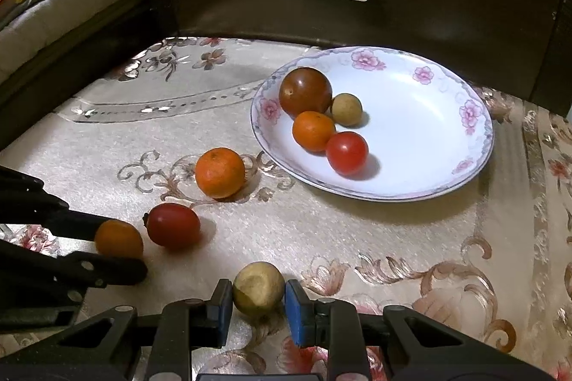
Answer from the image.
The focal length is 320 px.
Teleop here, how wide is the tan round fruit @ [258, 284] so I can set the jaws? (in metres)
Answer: 0.025 m
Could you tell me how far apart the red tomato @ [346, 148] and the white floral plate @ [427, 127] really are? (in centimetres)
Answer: 8.8 cm
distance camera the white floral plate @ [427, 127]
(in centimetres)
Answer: 22.2 cm
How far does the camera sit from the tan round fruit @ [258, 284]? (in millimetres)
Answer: 134 mm
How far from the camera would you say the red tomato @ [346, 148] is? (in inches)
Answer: 7.6 in
